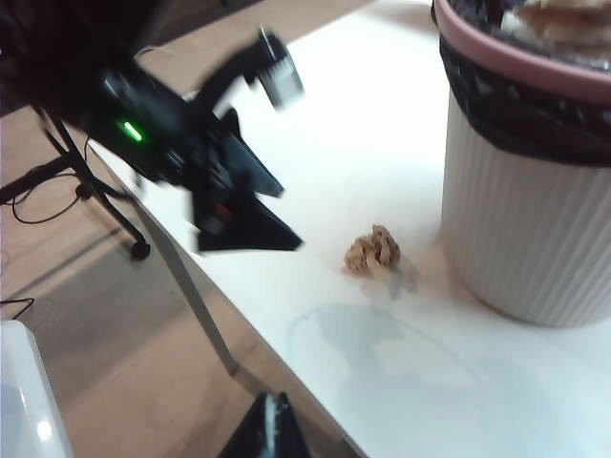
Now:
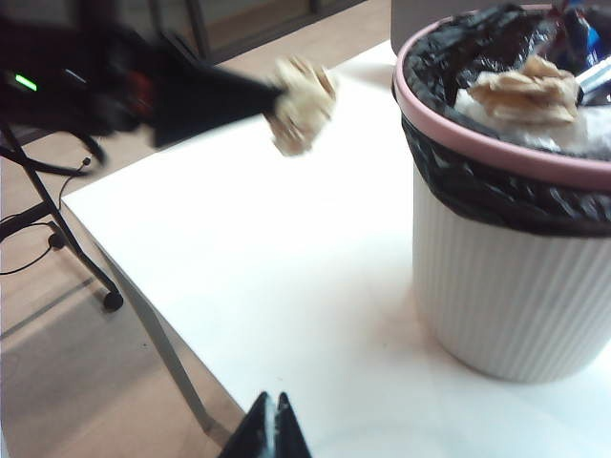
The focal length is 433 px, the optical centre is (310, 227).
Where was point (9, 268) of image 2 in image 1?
[38, 217]
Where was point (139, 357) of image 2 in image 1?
[167, 303]
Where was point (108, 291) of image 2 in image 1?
[135, 241]
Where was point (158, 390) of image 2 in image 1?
[186, 335]
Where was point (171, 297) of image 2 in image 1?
hidden
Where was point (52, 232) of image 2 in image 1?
[79, 182]
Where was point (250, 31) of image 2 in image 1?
out of view
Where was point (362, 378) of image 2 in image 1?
[387, 319]
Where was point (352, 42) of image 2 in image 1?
out of view
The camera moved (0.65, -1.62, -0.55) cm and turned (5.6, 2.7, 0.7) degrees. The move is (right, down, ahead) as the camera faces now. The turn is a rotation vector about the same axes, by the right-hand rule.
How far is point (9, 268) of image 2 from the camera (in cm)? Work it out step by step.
In image 1: (38, 217)
Lens distortion: small
Without the rotation = (38, 217) rotated by (-5.6, -2.7, -0.7) degrees = (8, 263)
Parallax in y = 263 - 268 = -5 px, too small to triangulate
Depth by eye ~ 168.3 cm
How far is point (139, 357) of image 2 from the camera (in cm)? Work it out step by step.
In image 1: (167, 303)
Lens distortion: small
Without the rotation = (167, 303) rotated by (-5.6, -2.7, -0.7) degrees = (142, 351)
Parallax in y = 351 - 357 = -6 px, too small to triangulate
Depth by eye ~ 134.1 cm
